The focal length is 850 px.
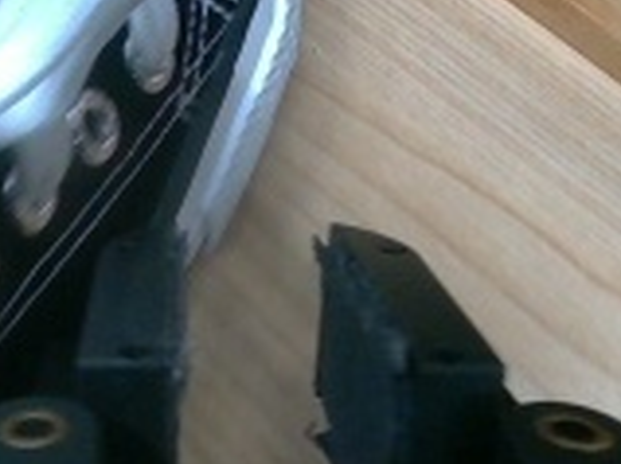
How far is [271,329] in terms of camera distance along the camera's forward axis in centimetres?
15.9

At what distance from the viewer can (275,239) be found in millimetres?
167

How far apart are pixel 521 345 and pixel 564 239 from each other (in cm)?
2.5

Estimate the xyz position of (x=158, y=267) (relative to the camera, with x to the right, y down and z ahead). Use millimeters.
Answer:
(-17, 4, 92)

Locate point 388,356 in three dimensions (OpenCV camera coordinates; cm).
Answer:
(0.7, 1.2, 8.1)

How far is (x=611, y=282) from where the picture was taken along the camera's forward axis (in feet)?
0.584

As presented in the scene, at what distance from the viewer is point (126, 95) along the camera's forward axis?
4.32 inches

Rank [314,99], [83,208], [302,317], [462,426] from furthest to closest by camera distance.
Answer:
[314,99]
[302,317]
[83,208]
[462,426]

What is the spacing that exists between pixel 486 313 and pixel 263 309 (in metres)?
0.043

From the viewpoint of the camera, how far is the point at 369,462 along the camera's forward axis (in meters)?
0.085

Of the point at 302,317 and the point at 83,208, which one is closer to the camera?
the point at 83,208

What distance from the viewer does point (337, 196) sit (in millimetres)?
174

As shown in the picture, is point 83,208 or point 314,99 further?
point 314,99

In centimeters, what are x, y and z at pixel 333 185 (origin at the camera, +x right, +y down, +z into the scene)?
(0.4, -0.9, 17.5)

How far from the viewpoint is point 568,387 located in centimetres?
16.7

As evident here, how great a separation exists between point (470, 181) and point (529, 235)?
0.016 meters

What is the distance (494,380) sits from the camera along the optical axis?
78 mm

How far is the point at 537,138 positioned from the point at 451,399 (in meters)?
0.121

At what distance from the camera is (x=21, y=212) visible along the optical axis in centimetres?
9.2

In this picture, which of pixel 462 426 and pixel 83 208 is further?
pixel 83 208

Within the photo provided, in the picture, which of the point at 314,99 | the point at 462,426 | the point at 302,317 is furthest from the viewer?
the point at 314,99

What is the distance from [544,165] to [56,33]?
131mm
